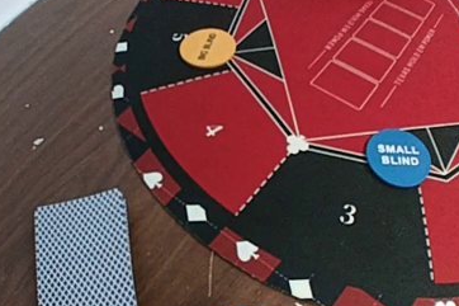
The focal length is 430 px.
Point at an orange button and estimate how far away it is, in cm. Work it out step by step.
Location: (207, 47)
Edge pixels: (179, 48), (235, 48)
Size in the image = 235 − 179 = 56 px
Actual size ≈ 4.9 cm
Distance = focal length × actual size ÷ size in the image = 430 × 4.9 ÷ 56 = 37.6 cm
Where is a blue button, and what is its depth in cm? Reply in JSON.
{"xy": [397, 156], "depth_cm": 27.4}
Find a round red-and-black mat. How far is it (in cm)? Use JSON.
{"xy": [221, 144], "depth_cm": 30.6}
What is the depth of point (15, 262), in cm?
28.6
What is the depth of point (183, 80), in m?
0.34
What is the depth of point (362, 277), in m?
0.24
